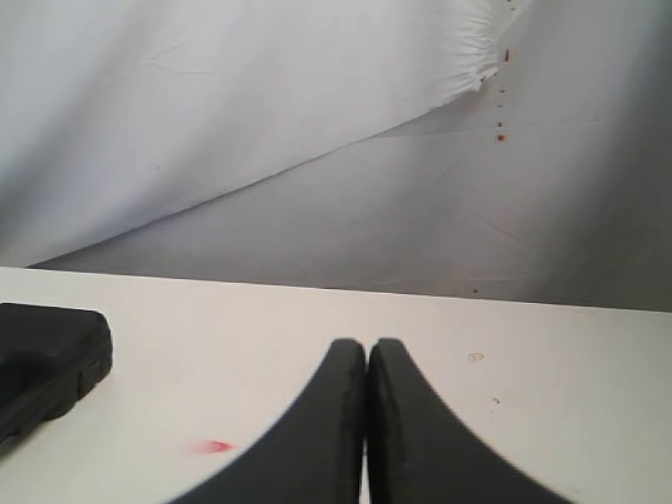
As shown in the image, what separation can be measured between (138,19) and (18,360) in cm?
56.7

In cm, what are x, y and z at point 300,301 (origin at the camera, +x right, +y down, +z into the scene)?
(-3.9, 5.5, 69.2)

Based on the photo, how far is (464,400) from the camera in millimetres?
518

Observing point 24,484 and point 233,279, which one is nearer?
point 24,484

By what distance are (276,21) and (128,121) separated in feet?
0.888

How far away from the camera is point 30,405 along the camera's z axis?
18.00 inches

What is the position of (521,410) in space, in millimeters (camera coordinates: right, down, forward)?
(153, 130, 508)

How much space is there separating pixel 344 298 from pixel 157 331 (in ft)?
0.659

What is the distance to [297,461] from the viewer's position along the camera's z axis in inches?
2.89

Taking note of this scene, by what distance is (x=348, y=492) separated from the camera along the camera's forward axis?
0.066 meters

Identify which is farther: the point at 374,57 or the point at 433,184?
the point at 433,184

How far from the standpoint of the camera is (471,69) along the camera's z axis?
0.827m

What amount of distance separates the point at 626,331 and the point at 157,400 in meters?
0.461

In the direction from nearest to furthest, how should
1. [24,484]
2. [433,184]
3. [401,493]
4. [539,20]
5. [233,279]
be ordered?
[401,493]
[24,484]
[539,20]
[433,184]
[233,279]

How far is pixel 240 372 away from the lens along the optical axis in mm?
559

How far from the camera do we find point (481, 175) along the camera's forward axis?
89.6cm

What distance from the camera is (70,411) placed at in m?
0.505

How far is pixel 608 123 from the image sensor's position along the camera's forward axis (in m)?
0.843

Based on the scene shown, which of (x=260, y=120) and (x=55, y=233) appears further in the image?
(x=55, y=233)

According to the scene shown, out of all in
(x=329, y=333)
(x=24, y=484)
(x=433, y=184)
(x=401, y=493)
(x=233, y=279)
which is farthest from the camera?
(x=233, y=279)

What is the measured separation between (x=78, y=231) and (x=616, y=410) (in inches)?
32.88

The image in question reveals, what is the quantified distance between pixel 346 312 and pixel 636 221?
0.493 metres

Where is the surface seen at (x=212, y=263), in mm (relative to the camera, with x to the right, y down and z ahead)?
(-199, 18, 1010)
